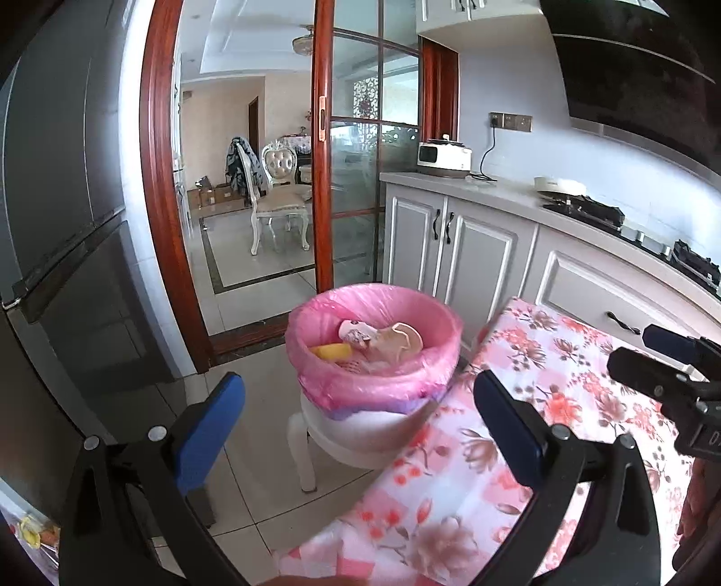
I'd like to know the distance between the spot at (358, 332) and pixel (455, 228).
~68.8 cm
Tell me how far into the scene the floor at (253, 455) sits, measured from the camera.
~80.1 cm
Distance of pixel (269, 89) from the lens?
~349.6 cm
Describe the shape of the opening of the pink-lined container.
round
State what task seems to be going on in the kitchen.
throwing away trash
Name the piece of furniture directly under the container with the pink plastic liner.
a white stool
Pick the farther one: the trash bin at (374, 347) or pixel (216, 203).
pixel (216, 203)
